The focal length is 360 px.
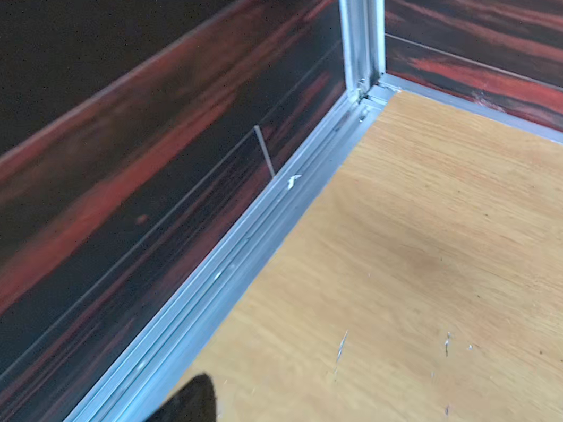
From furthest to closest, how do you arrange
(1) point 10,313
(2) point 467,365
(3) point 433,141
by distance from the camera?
(3) point 433,141
(1) point 10,313
(2) point 467,365

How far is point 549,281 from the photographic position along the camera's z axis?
0.896 ft

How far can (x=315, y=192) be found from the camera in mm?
399

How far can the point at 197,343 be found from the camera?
1.134 feet

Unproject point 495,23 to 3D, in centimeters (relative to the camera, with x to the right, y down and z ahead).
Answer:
(22.5, -18.9, 32.8)

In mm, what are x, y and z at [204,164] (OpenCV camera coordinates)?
(-66, -41, 361)

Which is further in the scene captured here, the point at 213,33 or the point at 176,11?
the point at 213,33

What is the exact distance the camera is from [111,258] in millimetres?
331

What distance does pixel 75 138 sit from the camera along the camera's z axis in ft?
0.886

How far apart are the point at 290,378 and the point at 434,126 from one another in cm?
30.0

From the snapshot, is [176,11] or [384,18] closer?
[176,11]

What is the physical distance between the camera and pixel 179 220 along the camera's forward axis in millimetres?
366

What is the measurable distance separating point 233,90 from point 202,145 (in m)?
0.056

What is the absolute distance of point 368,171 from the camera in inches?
15.43

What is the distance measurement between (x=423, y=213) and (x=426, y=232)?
2.2cm

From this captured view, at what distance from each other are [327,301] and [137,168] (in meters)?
0.182

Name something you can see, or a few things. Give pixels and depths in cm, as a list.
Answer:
- wall (82, 142): 27.3 cm

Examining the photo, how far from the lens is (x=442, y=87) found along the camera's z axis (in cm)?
43.0
